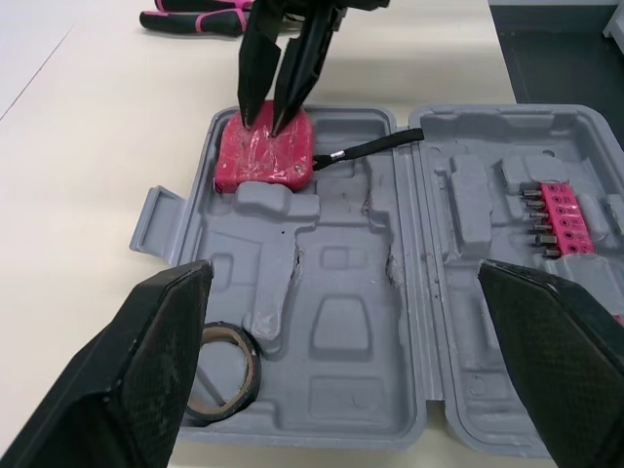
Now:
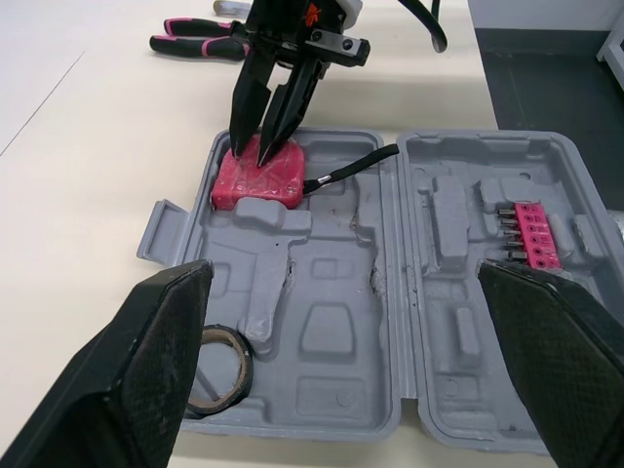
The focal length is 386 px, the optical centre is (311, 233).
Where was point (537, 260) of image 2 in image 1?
[569, 245]
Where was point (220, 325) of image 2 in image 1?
[224, 322]
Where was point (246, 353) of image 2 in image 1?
[252, 352]
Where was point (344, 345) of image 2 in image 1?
[359, 341]
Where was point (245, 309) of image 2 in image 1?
[250, 304]
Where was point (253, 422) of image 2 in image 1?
[263, 429]
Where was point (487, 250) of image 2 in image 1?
[510, 234]
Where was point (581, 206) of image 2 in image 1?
[614, 185]
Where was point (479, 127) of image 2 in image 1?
[496, 102]
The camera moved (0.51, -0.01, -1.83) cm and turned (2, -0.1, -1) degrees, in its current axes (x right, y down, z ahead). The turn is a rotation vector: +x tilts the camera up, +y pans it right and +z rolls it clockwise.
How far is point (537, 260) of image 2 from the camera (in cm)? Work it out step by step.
Same point in image 1: (569, 245)
Lens distortion: small
With the camera's turn undone = (569, 245) rotated by (-2, 0.1, 1) degrees = (570, 263)
Parallax in x = 570 - 537 = 33 px
Pixels from centre = 570 - 311 = 259 px
Depth = (focal length * move right - pixels from centre * move ahead) / parallax = (386 * 0.51 - 259 * (-1.83)) / 33 = (196.86 - (-473.97)) / 33 = 670.83 / 33 = 20.3 cm
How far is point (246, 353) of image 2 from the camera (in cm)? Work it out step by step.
Same point in image 1: (252, 352)
Lens distortion: small
With the camera's turn undone = (252, 352) rotated by (-2, 0.1, 1) degrees = (250, 366)
Parallax in y = 366 - 353 = 13 px
Pixels from centre = 366 - 233 = 133 px
Depth = (focal length * move down - pixels from centre * move ahead) / parallax = (386 * (-0.01) - 133 * (-1.83)) / 13 = (-3.86 - (-243.39)) / 13 = 239.53 / 13 = 18.4 cm
